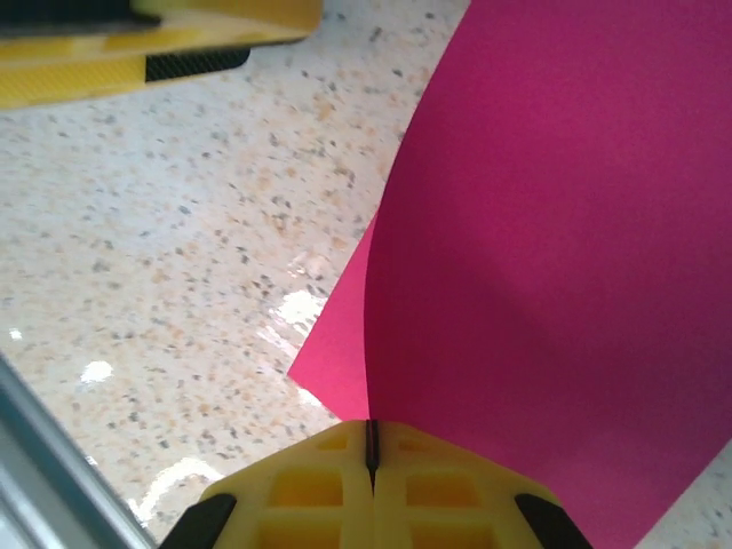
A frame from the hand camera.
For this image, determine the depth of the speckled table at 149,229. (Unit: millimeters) 157 millimeters
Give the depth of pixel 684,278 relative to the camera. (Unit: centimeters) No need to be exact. 10 centimeters
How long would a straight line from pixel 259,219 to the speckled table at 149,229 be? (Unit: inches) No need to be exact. 2 inches
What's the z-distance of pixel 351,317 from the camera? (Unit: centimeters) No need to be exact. 13 centimeters
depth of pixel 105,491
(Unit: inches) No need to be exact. 7 inches
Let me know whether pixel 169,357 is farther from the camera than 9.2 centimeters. yes
